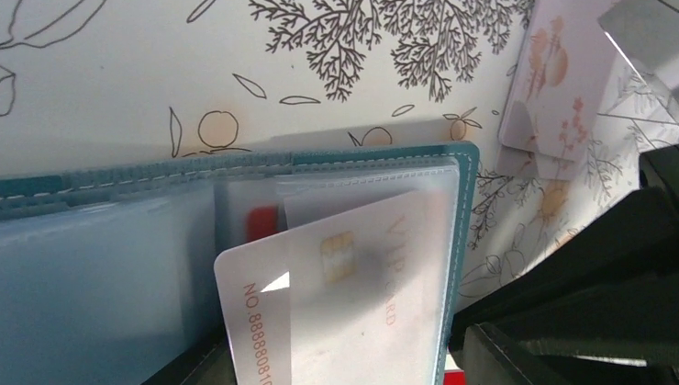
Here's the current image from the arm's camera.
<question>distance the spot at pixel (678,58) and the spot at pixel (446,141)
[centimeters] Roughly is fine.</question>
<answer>Around 6 cm.</answer>
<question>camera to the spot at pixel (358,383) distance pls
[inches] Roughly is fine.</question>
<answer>Estimated at 4 in.</answer>
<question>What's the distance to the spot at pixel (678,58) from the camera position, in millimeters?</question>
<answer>64 mm, roughly.</answer>
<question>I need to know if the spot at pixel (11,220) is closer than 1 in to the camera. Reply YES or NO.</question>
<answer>NO</answer>
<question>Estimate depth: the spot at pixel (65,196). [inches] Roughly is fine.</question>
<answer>The camera is 3 in from the spot at pixel (65,196).</answer>
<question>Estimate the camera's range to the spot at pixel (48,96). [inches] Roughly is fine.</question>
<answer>Approximately 3 in.</answer>
